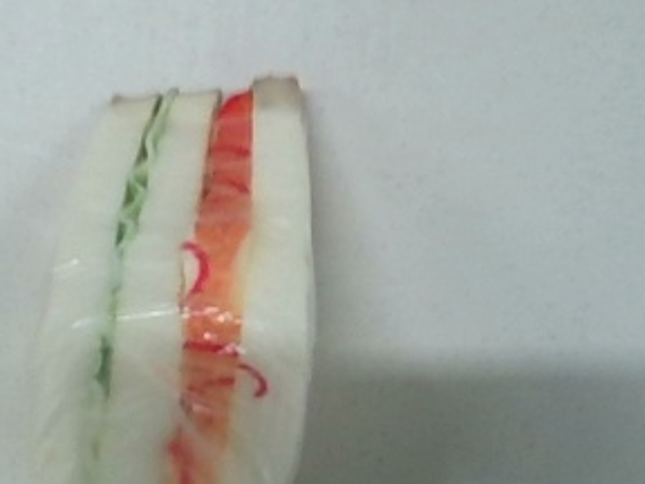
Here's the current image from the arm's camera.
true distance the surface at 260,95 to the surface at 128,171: 0.044 metres
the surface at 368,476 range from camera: 0.214 metres
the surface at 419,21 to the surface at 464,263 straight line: 0.059 metres
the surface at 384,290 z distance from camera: 0.214 metres
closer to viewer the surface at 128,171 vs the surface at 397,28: The surface at 128,171
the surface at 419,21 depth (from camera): 0.215 metres
